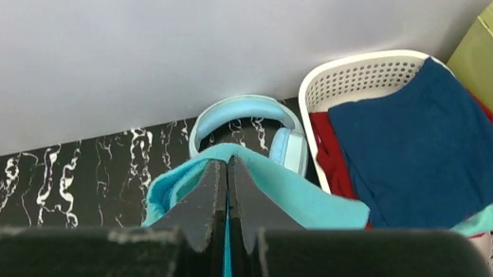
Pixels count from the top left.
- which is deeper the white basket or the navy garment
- the white basket
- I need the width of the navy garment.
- 19.5 centimeters
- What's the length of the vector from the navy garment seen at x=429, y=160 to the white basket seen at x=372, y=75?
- 17.8 centimeters
